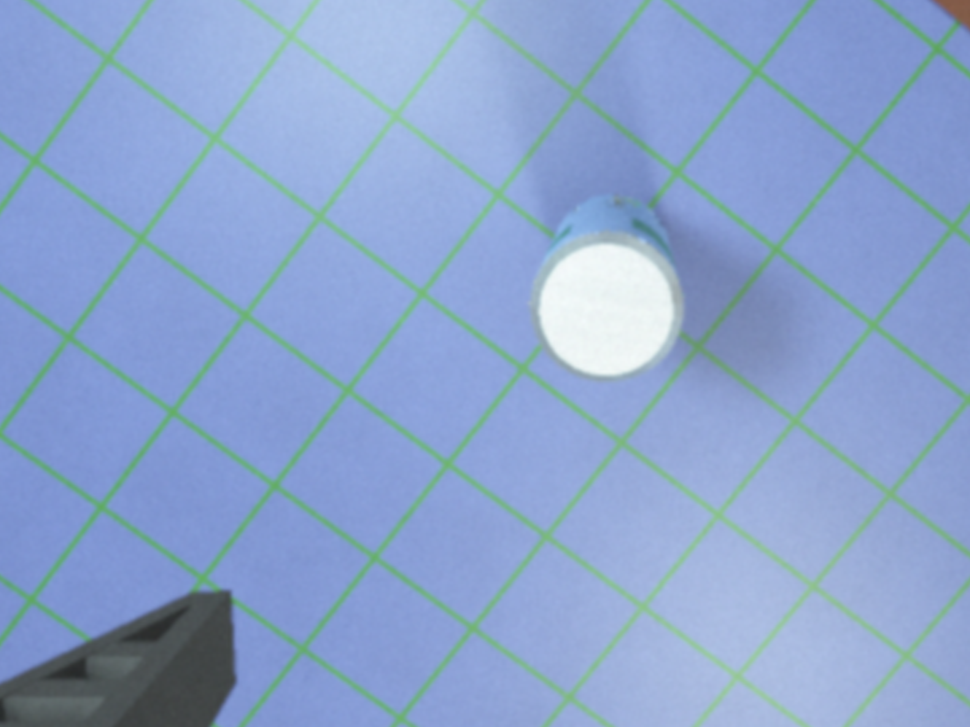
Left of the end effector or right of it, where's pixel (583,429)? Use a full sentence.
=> Pixel (583,429) is positioned to the gripper's left.
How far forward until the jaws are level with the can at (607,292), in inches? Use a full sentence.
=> For the fingertips to be even with the can at (607,292), the arm must advance 9.3 inches.
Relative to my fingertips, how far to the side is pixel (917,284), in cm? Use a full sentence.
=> The lateral offset of pixel (917,284) from the gripper fingertips is 13.7 centimetres to the right.
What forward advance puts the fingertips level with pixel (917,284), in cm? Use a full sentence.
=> In the gripper's forward direction, the gap from the tips to pixel (917,284) measures 37.0 centimetres.
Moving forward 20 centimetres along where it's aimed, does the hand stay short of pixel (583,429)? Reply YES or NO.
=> YES
